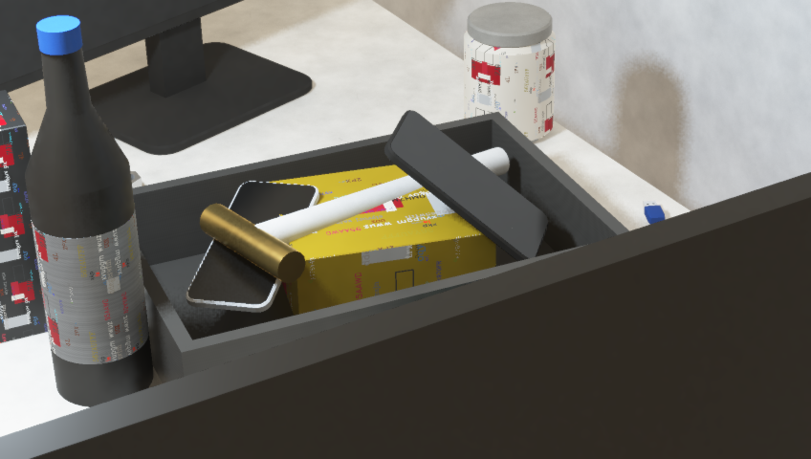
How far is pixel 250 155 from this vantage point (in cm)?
166.5

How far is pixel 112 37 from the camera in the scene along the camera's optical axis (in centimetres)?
166.7

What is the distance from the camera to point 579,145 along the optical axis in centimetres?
166.8

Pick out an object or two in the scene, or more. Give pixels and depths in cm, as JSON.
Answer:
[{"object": "monitor", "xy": [173, 78], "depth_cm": 175.9}, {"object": "phone", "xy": [467, 186], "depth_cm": 138.2}]

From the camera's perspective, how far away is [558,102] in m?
2.079

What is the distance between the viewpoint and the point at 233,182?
147.6cm

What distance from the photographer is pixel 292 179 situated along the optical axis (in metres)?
1.466

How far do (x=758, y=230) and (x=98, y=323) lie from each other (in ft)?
1.967

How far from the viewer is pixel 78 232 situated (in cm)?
122.8

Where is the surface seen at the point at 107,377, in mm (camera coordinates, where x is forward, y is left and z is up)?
(1293, 226, -112)

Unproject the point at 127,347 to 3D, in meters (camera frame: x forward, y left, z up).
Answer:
(1.291, 0.211, -0.090)

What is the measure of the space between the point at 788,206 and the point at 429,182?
551 mm

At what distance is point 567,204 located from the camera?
1.443 meters

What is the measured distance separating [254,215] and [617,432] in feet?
2.071

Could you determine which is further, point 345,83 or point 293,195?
point 345,83

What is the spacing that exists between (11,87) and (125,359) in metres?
0.414

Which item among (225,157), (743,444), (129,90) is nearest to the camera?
(743,444)

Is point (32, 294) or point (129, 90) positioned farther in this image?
point (129, 90)
